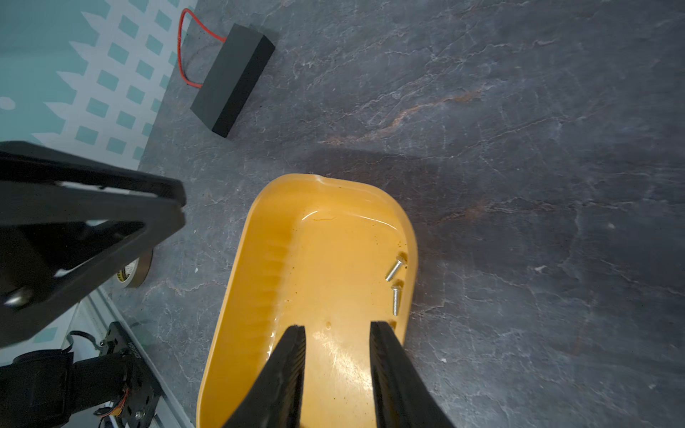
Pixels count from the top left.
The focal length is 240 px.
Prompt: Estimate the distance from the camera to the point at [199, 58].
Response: Approximately 518 millimeters.

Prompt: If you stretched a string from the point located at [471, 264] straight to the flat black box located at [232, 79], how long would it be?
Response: Approximately 406 millimeters.

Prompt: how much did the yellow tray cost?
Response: Can't tell the tray's price from a photo.

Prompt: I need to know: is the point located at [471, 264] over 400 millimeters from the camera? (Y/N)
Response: N.

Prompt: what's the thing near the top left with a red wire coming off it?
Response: a black rectangular box

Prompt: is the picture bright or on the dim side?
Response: on the dim side

